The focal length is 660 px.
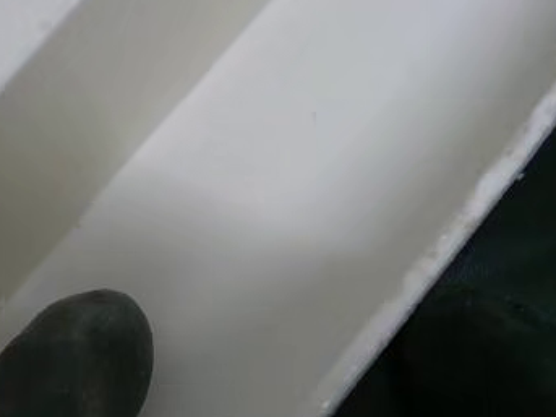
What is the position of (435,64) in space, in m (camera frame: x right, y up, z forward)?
(0.029, 0.026, 0.128)

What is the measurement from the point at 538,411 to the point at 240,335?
0.050m

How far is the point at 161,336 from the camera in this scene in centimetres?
10.8

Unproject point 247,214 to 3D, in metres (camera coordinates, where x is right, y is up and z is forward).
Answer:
(-0.006, -0.001, 0.121)

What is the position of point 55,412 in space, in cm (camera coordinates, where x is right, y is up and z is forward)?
(-2.2, -2.0, 6.2)

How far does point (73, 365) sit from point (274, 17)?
0.097 m

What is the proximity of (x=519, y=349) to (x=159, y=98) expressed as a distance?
0.277ft

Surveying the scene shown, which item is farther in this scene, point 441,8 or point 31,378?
point 441,8

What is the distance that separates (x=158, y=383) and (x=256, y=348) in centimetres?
1.7

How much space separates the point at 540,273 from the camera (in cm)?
11.3

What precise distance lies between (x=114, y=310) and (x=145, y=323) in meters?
0.015

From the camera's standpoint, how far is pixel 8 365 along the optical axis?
0.070 meters

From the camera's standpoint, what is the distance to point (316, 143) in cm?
12.5

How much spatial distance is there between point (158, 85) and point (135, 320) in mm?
55

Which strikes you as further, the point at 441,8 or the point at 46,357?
the point at 441,8

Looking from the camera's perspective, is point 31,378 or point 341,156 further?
point 341,156

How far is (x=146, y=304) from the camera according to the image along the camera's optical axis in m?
0.113

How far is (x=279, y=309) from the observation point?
0.107 meters

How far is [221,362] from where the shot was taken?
0.335 ft

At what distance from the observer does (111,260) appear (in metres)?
0.119

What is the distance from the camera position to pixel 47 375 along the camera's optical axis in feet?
0.218
